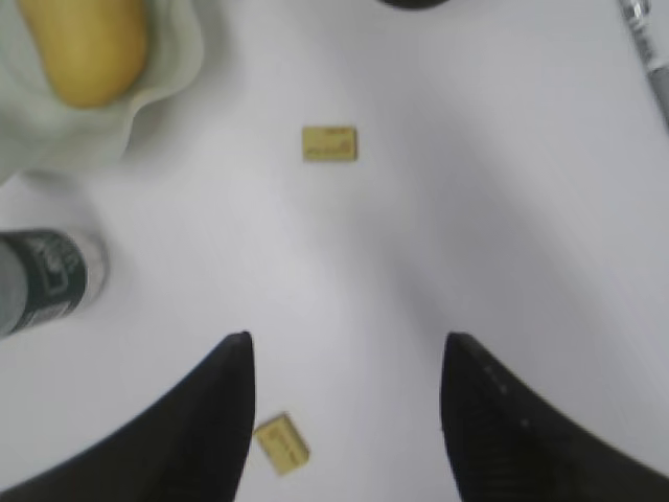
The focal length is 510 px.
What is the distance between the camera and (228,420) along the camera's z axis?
0.097 meters

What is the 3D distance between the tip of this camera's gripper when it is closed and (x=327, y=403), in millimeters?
223

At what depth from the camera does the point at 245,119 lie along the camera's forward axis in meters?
0.322

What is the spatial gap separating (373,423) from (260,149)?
188 millimetres

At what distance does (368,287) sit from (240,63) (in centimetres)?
16.0

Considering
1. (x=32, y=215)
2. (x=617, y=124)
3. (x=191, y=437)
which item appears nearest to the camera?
(x=191, y=437)

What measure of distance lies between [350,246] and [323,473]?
0.147 meters

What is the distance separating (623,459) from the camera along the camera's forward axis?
72 mm

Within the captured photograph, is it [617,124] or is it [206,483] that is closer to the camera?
[206,483]

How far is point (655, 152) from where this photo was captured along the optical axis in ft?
1.009

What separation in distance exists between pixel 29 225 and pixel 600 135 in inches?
14.19

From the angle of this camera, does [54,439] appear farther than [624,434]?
Yes

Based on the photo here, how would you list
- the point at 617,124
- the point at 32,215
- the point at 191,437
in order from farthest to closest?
the point at 32,215, the point at 617,124, the point at 191,437

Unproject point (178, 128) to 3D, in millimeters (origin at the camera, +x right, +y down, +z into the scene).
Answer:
(-98, -66, 325)

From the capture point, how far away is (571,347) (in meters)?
0.317

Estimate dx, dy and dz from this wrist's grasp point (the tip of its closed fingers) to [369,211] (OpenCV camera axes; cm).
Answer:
(2.0, -4.5, 20.0)

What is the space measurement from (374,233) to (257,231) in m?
0.074

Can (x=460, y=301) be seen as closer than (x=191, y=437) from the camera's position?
No

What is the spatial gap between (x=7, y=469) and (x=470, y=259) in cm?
33.7

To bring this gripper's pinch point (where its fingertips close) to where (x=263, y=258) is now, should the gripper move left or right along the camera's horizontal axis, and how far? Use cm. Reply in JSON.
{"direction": "left", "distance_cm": 4.7}

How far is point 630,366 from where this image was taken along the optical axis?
315 mm

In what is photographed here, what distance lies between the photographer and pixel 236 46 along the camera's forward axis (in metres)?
0.320

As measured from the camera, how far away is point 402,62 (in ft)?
1.031

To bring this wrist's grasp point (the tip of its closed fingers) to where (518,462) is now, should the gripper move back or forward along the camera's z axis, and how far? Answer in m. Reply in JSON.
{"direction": "back", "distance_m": 0.046}

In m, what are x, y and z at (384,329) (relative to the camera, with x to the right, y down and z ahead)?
(0.031, 0.061, 0.324)

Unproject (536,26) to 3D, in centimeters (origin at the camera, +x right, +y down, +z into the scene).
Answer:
(12.0, -12.3, 30.8)

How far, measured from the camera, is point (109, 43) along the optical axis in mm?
283
